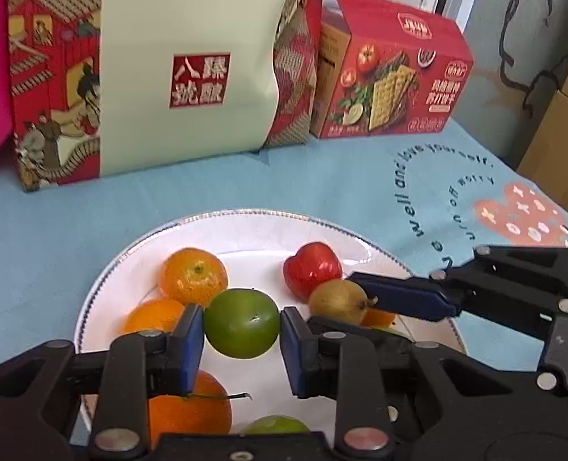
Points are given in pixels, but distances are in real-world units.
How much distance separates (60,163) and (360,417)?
269mm

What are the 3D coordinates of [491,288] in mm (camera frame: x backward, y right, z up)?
(-163, 88, -25)

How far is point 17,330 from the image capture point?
0.597ft

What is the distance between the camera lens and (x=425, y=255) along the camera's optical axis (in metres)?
0.320

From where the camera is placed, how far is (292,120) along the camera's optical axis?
356mm

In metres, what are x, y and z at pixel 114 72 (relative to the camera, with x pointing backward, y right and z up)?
(-0.236, -0.104, 0.099)

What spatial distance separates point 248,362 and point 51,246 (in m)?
0.141

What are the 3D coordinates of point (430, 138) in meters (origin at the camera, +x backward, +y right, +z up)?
(-0.498, 0.185, 0.112)

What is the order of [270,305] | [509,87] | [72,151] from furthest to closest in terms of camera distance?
[509,87]
[72,151]
[270,305]

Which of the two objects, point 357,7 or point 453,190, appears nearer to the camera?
point 357,7

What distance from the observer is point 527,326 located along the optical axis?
15.3 centimetres

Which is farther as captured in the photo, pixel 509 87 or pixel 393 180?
pixel 509 87

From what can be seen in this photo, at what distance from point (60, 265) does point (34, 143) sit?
88 mm

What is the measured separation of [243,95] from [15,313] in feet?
0.701

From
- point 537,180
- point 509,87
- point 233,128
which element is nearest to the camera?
point 233,128

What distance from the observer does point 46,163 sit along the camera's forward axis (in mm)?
256

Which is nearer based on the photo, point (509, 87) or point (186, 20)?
point (186, 20)

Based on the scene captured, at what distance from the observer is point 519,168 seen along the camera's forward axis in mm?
1069

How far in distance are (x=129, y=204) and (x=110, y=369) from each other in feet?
0.714

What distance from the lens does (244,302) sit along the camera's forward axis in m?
0.144

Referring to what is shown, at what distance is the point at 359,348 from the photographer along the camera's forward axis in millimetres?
99

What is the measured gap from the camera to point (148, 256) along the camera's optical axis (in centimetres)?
22.4
